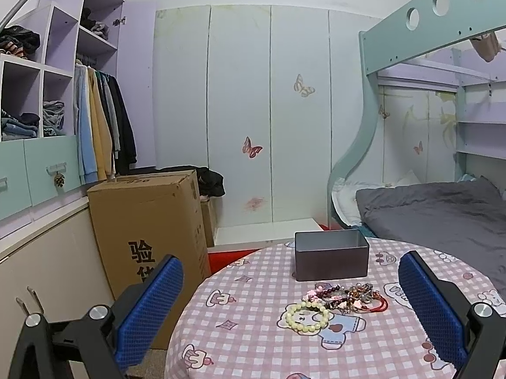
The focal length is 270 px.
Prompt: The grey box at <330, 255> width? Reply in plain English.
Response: Something like 14.2 cm.

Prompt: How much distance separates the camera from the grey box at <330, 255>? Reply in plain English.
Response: It's roughly 48.4 cm from the lens.

